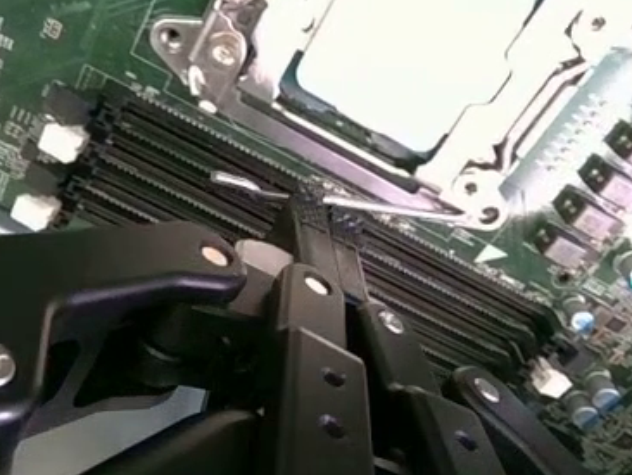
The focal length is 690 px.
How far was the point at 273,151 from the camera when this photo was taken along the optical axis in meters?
0.175

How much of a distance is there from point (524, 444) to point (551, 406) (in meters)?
0.127

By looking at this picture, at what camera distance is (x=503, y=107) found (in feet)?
0.552

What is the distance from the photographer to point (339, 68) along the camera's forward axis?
0.160 metres

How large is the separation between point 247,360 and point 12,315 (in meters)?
0.043

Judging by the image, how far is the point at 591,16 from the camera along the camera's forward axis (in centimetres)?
15.9

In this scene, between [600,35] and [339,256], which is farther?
[600,35]

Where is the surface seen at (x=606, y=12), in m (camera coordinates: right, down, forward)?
(0.064, -0.050, 0.161)

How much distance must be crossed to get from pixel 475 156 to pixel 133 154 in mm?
85

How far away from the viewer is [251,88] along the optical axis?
0.532 ft

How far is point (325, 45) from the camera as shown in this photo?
0.157 m

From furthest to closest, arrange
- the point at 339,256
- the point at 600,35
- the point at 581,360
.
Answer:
the point at 581,360 → the point at 600,35 → the point at 339,256

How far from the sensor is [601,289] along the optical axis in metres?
0.203

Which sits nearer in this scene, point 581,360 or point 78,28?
point 78,28

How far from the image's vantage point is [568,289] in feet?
0.664

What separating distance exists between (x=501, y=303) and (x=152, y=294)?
0.129 m

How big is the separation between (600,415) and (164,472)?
19.2 centimetres

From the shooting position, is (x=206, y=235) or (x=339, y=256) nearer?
(x=206, y=235)

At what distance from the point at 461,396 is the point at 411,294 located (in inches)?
3.35

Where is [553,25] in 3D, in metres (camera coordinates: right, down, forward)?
(0.052, -0.047, 0.159)

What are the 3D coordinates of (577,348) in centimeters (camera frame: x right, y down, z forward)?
(7.1, 3.1, 19.2)

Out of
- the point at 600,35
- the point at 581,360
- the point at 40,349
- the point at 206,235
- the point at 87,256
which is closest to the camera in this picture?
the point at 40,349

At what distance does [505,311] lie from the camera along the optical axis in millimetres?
202
